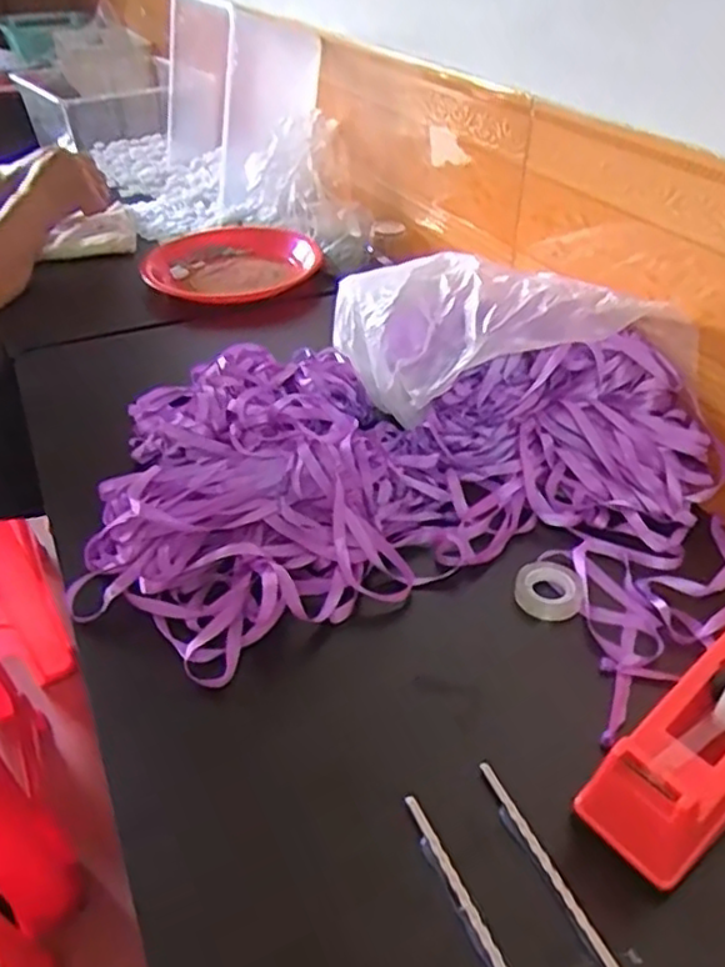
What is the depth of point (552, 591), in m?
0.559
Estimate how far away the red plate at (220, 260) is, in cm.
105.6
